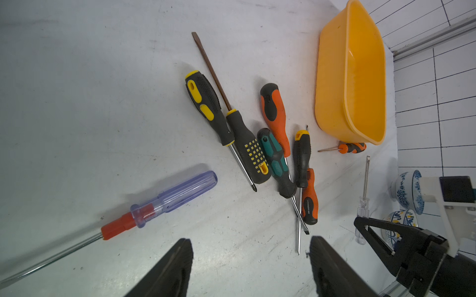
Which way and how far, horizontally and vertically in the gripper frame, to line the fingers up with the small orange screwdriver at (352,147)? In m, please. Right 0.226 m; down 0.068 m
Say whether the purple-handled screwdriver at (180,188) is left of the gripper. Yes
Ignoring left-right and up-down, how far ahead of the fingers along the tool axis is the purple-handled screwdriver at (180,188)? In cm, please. Roughly 6.9 cm
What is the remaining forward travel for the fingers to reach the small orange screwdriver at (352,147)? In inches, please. Roughly 9.8 in
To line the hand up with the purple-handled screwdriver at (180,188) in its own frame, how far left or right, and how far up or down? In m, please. Left 0.064 m; down 0.021 m
